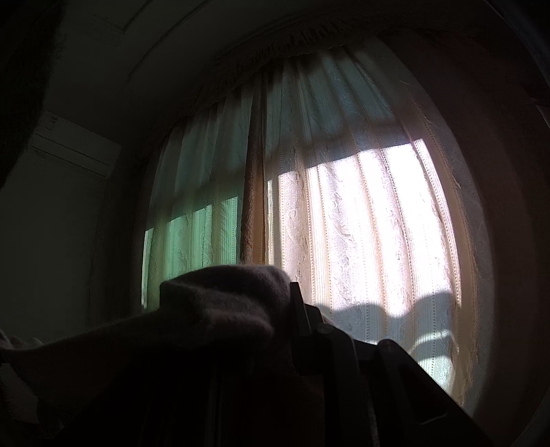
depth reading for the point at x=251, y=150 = 721mm
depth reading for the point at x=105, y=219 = 1133mm
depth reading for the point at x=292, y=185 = 649mm
